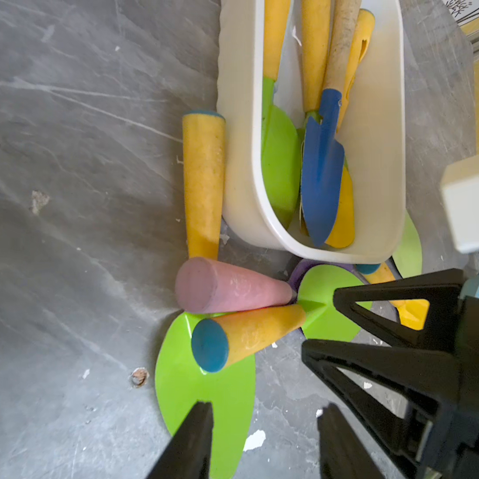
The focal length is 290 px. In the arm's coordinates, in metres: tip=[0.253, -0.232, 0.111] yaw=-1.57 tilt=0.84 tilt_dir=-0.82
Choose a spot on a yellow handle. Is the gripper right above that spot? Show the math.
Yellow handle: pixel (277, 24)
Going straight down, the gripper lands at: (148, 353)
Offset right in the image ≈ 0.073 m
Offset up in the image ≈ 0.210 m
Image right, in the arm's axes = (cos(yaw), sin(yaw)) = (cos(-1.57), sin(-1.57)) = (0.001, -1.000)
Image up, in the arm's axes = (-sin(yaw), cos(yaw)) = (1.000, 0.001)
Move = offset right × image right + offset up × image up = 0.073 × (0.001, -1.000) + 0.210 × (1.000, 0.001) = (0.210, -0.073) m
New position = tip + move = (0.253, -0.232) + (0.210, -0.073) = (0.463, -0.305) m
Distance to move = √(0.210² + (-0.073)²) = 0.222 m
Lined up (within 0.02 m)? 0.222 ≥ 0.02, so no
